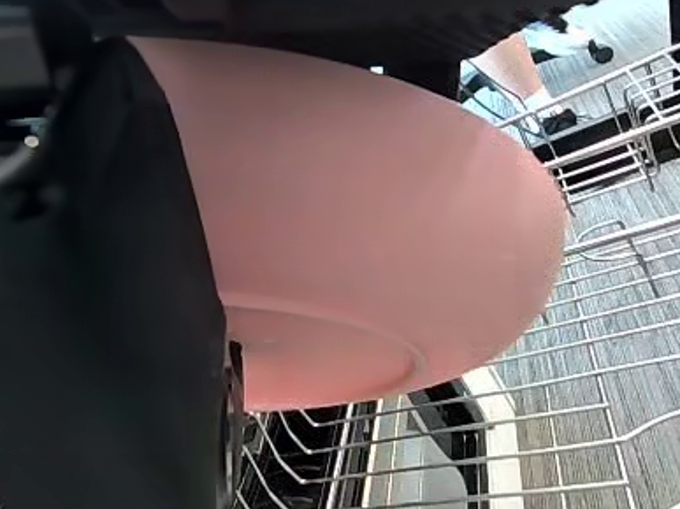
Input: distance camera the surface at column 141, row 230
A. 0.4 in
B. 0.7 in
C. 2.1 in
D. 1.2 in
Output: C
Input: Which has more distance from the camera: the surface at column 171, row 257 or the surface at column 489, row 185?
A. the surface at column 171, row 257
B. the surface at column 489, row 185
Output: B
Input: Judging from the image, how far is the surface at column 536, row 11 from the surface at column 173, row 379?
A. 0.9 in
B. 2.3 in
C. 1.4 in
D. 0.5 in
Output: B
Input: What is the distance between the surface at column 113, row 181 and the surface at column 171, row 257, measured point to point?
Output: 0.5 in
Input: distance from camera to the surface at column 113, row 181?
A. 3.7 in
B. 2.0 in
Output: B
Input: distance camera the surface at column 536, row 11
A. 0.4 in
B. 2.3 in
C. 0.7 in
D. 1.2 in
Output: B
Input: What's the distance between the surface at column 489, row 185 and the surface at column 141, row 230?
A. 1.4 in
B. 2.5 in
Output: B
